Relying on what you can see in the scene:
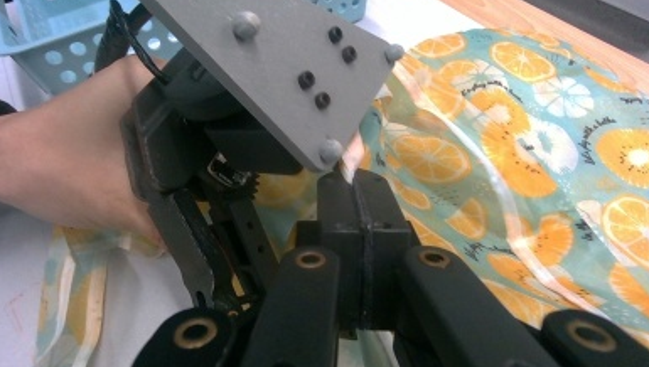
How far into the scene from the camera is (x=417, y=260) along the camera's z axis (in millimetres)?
76

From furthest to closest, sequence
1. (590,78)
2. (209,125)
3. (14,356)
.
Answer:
(590,78), (14,356), (209,125)

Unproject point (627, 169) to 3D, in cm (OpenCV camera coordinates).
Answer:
(19.8, -0.9, 24.2)

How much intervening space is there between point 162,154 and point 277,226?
0.112m

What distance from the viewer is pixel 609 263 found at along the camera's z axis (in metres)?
0.207

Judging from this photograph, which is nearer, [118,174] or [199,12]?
[199,12]

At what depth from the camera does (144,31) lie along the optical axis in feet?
0.802

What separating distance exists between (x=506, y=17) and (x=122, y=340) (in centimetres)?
43.7

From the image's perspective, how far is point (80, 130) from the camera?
15.1cm

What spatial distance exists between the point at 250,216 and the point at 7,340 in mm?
169

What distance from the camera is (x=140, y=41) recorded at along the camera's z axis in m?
0.247

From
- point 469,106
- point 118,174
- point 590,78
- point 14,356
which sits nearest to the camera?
point 118,174

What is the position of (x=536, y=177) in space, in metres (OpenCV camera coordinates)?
(0.133, -0.004, 0.232)

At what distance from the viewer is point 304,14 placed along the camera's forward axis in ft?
0.341

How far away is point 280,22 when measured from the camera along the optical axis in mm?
99

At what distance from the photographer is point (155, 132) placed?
12.1 cm

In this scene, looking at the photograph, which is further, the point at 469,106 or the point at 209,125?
the point at 469,106

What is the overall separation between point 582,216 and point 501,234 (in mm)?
53

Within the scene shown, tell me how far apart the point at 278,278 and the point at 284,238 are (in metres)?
0.155

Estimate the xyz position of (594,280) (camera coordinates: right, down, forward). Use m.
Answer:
(0.147, 0.053, 0.203)

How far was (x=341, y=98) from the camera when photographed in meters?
0.112

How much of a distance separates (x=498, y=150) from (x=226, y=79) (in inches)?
7.91

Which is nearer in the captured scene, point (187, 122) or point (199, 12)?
point (199, 12)
